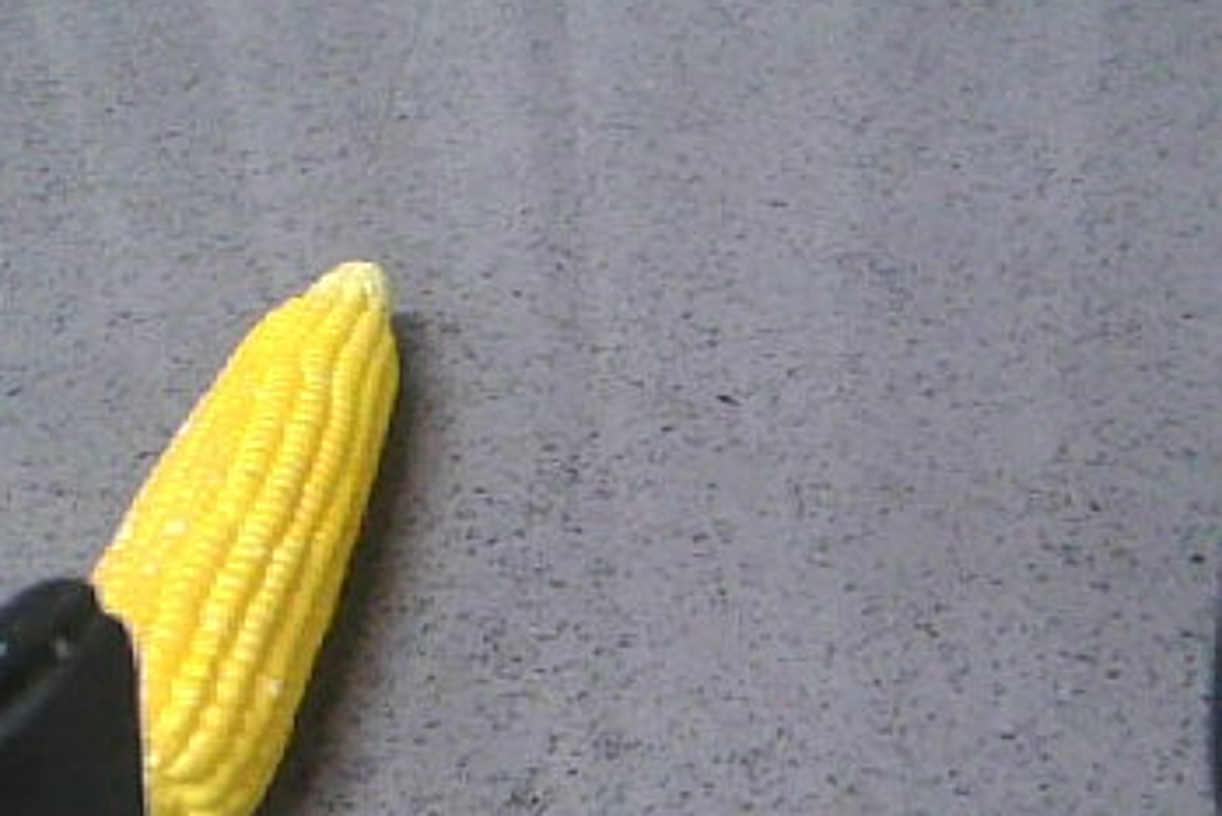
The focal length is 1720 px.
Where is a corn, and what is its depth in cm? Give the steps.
Position in the image: (225, 558)
Edge pixels: (127, 518), (339, 591)
Span in the image = √((339 - 127)² + (591 - 518)²) = 224 px
Real span ≈ 4.8 cm
Distance from the camera = focal length × real span / span in the image = 1720 × 4.8 / 224 = 36.9 cm
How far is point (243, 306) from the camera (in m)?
0.509
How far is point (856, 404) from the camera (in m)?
0.461
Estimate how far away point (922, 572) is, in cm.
41.1
